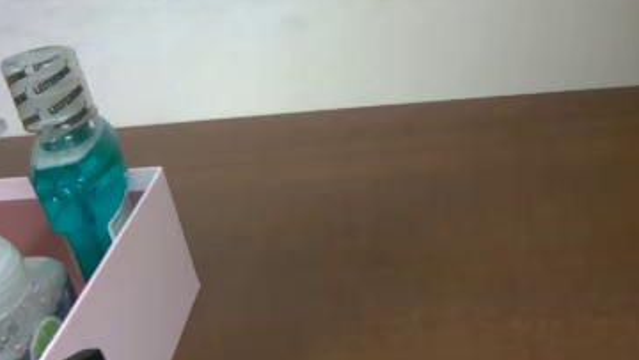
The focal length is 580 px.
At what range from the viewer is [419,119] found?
575 mm

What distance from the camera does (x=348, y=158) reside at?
523 millimetres

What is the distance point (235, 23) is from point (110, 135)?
0.314 metres

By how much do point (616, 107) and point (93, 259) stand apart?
0.485 metres

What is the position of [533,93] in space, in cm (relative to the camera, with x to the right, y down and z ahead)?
(23.0, -9.3, 59.4)

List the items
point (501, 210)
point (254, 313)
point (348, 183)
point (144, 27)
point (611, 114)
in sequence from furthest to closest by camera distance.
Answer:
point (144, 27) → point (611, 114) → point (348, 183) → point (501, 210) → point (254, 313)

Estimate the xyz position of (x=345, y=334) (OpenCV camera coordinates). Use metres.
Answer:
(0.016, 0.090, 0.338)

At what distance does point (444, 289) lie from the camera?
0.355 m

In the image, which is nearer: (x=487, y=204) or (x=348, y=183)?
(x=487, y=204)

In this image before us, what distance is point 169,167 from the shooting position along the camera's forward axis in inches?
21.92

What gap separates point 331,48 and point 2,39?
0.335 m

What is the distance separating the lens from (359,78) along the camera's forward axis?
1.987ft

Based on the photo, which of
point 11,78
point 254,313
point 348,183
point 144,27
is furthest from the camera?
point 144,27

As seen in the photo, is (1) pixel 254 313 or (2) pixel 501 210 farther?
(2) pixel 501 210

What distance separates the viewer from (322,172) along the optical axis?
0.506m

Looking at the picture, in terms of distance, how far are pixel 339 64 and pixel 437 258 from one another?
28.3 centimetres

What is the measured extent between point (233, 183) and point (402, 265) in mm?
190

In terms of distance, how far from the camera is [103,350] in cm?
26.9

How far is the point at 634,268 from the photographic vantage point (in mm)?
345

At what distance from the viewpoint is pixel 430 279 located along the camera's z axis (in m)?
0.367

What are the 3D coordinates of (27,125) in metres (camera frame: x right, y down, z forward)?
(-0.133, -0.026, 0.282)

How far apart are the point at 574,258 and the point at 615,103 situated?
0.859 ft

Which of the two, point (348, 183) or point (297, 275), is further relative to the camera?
point (348, 183)
